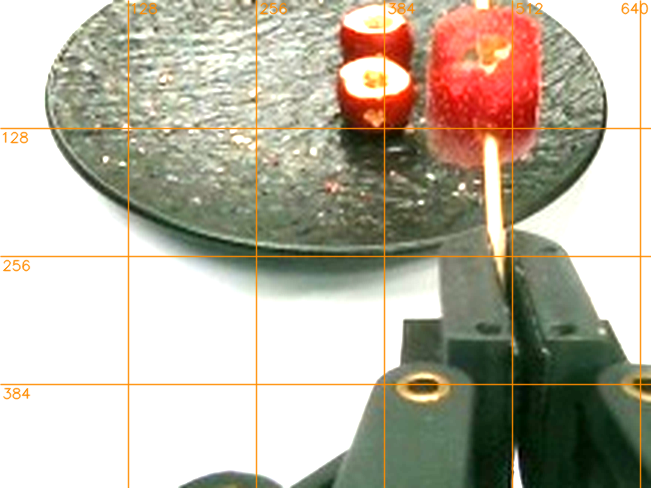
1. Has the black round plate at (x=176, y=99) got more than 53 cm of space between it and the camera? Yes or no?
no
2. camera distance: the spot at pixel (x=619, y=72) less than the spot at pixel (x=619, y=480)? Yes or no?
no
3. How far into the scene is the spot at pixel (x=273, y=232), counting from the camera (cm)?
19.2
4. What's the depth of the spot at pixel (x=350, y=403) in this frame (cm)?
17.5
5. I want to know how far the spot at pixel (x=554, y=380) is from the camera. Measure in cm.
7.3
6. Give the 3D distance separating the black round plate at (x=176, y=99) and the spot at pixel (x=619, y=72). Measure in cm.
20.3
